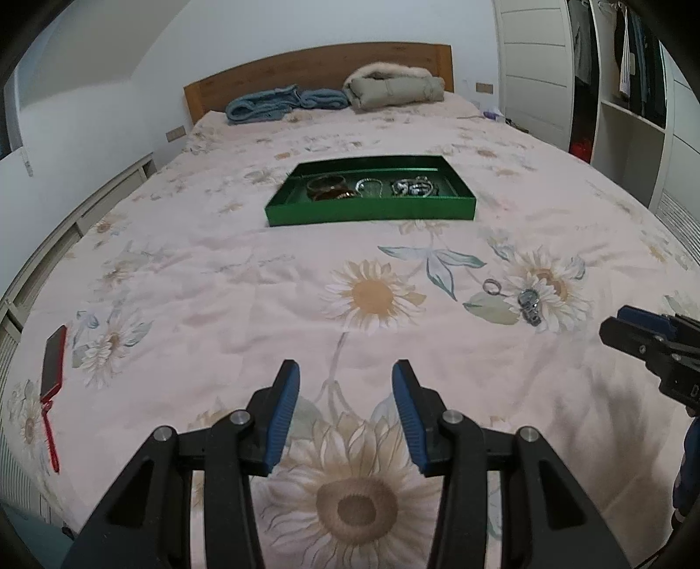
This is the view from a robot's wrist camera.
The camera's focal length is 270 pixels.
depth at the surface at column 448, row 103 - 1.125 m
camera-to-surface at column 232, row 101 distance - 1.103 m
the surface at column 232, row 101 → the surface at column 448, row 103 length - 1.185 m
